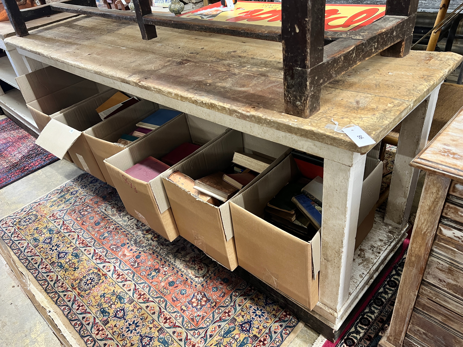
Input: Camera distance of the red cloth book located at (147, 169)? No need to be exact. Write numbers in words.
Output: One hundred ninety-one centimetres
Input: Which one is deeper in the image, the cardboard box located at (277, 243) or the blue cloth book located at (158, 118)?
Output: The blue cloth book
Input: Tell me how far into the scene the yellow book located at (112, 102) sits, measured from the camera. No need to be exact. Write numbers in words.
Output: Two hundred forty-four centimetres
